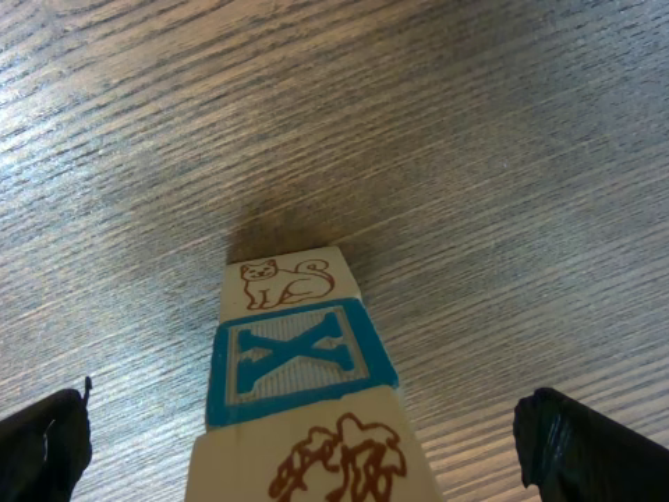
Checking: how far is the tower at pixel (298, 384) from my camera right now?

Roughly 69 mm.

the camera and pixel (18, 209) less than 200 mm apart?

Yes.

How far is pixel (202, 71) from me, looking through this camera?

Roughly 102 mm.

By what amount is pixel (154, 364) deeper than pixel (180, 131)?

Roughly 21 mm.

